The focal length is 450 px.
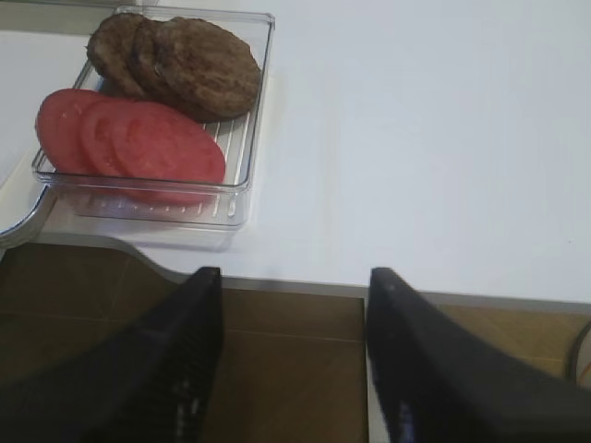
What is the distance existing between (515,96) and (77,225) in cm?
37.9

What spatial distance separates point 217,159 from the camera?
336 millimetres

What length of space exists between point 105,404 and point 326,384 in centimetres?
102.5

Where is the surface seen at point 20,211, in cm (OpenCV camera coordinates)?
(-19.0, 0.3, 31.2)

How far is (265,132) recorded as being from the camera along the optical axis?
14.64 inches

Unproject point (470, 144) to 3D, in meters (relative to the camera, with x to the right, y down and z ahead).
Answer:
(0.142, -0.052, 0.373)

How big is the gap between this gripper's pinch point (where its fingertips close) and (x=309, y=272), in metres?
0.177

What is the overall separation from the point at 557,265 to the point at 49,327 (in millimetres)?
1082

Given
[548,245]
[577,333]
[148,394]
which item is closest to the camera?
[148,394]

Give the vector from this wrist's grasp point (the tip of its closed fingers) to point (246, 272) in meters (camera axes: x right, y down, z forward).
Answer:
(-0.034, 0.018, 0.174)

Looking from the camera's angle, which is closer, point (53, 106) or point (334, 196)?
point (53, 106)

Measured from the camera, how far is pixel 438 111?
396 millimetres

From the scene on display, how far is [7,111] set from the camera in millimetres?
372

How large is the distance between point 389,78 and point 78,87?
0.260 metres

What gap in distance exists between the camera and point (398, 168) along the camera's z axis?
0.355 meters

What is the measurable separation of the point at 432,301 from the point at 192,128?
0.695ft

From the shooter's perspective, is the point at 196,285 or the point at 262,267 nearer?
the point at 196,285

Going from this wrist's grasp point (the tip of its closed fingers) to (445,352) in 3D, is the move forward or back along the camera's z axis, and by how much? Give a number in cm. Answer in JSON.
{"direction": "back", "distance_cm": 4.7}

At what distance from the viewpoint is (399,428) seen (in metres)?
0.092

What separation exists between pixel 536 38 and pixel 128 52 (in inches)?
15.64

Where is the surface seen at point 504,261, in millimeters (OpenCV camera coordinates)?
(141, 37, 310)

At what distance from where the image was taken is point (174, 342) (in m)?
0.078

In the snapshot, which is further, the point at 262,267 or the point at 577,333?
the point at 577,333

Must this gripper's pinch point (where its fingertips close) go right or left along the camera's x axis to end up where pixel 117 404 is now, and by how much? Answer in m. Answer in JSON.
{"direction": "left", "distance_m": 0.021}

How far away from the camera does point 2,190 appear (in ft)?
1.059

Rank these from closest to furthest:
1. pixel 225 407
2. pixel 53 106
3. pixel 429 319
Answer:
pixel 429 319, pixel 53 106, pixel 225 407

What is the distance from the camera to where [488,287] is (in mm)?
298
